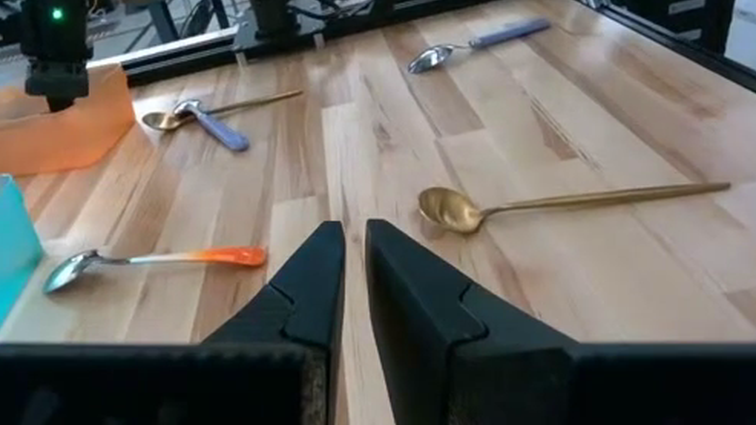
If the gold spoon located at (x=448, y=207) got shoved away from the slim gold handle located at (x=658, y=192), would it move to the right from the camera's view?
[A] no
[B] yes
[A] no
The slim gold handle located at (x=658, y=192) is not as close as the gold spoon located at (x=448, y=207) to which side edge of the photo, left or right?
[A] left
[B] right
[A] left
